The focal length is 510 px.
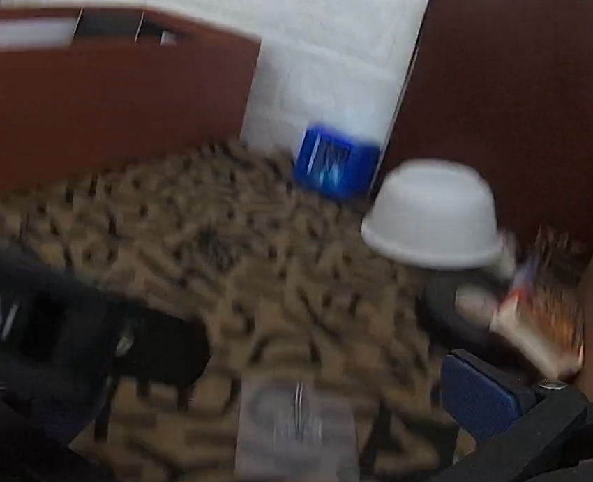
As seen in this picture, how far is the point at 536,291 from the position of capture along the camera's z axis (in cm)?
32.3

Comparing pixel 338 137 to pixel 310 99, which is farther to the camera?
pixel 310 99

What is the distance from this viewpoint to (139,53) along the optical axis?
1.189ft

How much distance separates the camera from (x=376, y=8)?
1.449ft

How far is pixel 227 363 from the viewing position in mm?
259

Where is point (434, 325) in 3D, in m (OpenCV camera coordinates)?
(0.084, 0.052, 0.309)

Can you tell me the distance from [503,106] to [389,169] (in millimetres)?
122

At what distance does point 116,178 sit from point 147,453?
0.240 metres

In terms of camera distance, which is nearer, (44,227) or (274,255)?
(44,227)

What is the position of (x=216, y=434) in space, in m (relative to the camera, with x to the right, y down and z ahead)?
(-0.035, 0.086, 0.219)

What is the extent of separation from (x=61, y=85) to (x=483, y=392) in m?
0.322

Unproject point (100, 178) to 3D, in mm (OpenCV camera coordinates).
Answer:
(-149, -47, 375)

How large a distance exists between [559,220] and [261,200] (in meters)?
0.257

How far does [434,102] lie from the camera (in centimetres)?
43.6

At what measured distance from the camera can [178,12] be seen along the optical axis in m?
0.534

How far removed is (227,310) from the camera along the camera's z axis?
0.959 ft

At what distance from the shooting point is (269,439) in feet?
0.731

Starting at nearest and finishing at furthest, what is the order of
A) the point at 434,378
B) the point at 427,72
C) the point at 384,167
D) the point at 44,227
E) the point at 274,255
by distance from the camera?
the point at 434,378 → the point at 44,227 → the point at 274,255 → the point at 427,72 → the point at 384,167

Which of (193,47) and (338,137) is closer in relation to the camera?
(193,47)

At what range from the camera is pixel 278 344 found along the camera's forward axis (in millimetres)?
278

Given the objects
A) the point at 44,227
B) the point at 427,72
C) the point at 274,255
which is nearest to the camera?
the point at 44,227

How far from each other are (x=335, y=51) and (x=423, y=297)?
26.7 centimetres

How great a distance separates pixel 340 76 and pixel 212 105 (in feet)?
0.411
